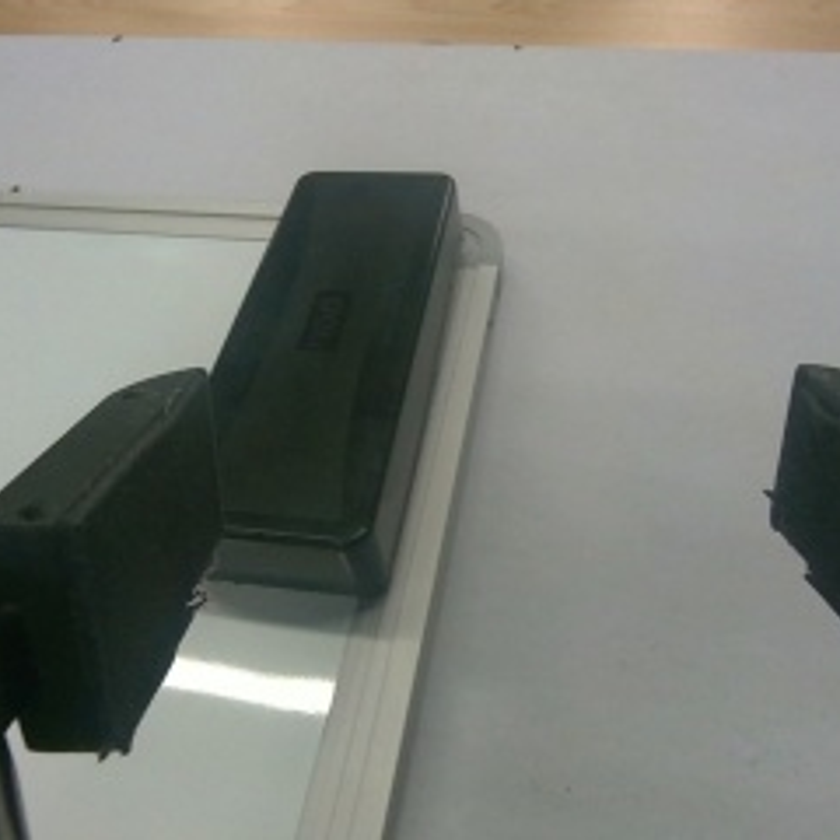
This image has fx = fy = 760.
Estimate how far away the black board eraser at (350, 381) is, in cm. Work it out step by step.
Real size ≈ 5.3 cm
Edge pixels: (220, 357), (430, 396)
Size in pixels = √((430 − 220)² + (396 − 357)²) = 214 px
Distance = focal length × real size / size in pixels = 760 × 5.3 / 214 = 18.8 cm
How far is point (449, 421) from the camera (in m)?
0.204
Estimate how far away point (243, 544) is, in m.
0.162
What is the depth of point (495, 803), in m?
0.157
